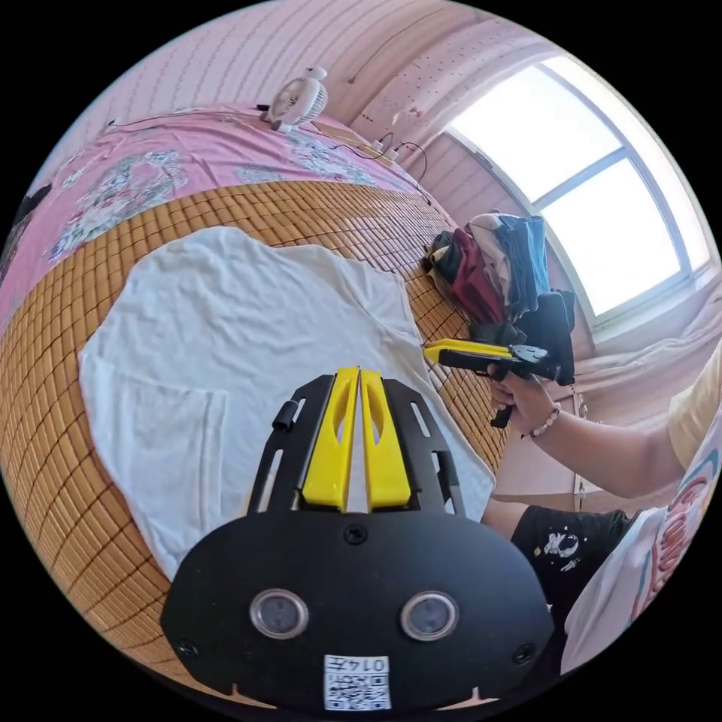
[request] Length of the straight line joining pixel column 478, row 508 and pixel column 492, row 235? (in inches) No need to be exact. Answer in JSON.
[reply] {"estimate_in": 29}
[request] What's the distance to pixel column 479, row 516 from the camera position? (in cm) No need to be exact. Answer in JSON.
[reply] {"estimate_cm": 39}
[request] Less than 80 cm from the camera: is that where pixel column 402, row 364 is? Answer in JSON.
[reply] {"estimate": true}
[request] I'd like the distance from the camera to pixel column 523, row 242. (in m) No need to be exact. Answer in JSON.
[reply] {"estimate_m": 0.42}
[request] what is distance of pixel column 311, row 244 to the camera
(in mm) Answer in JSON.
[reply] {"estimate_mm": 376}
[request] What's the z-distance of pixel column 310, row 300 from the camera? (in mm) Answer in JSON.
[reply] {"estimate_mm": 334}
